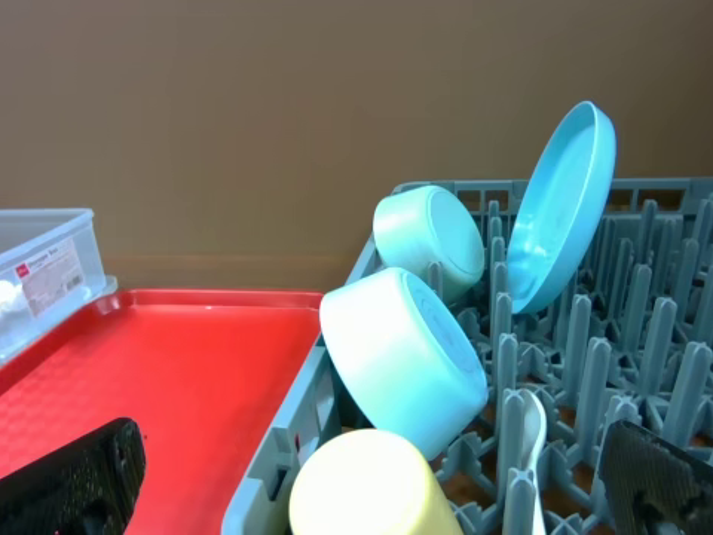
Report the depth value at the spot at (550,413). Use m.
0.326 meters
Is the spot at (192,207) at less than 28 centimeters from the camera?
No
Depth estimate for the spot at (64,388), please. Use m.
0.438 meters
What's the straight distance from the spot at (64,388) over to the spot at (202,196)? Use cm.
30.2 centimeters
